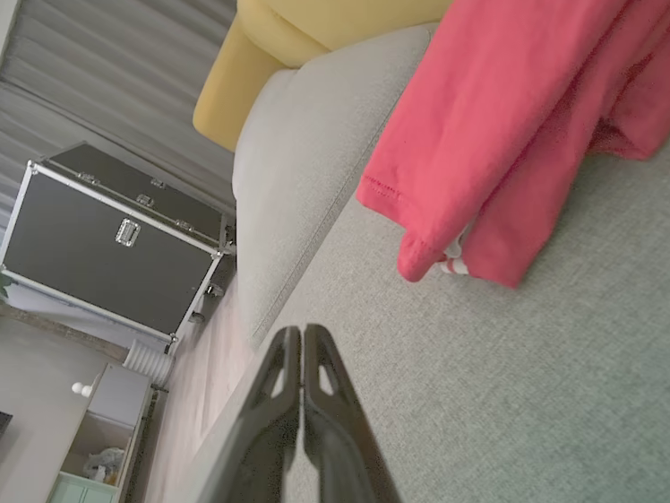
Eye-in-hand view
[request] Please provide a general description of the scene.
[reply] A red garment lies on a grey upholstered sofa that has a yellow section behind its cushion, with the gripper's dark jaws visible at the bottom. In the background, a black case with metal edges stands on casters in front of grey curtains. The view is tilted, and a light-coloured cabinet is visible at the lower left.
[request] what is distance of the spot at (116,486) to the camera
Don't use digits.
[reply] two hundred fifteen centimetres
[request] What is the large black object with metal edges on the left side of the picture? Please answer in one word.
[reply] Case
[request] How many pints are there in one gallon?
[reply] Eight pints
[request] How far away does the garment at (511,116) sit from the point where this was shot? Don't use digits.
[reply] eighteen centimetres
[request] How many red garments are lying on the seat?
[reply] One red garment
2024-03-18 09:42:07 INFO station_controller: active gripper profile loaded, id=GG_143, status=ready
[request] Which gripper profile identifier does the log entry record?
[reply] GG_143
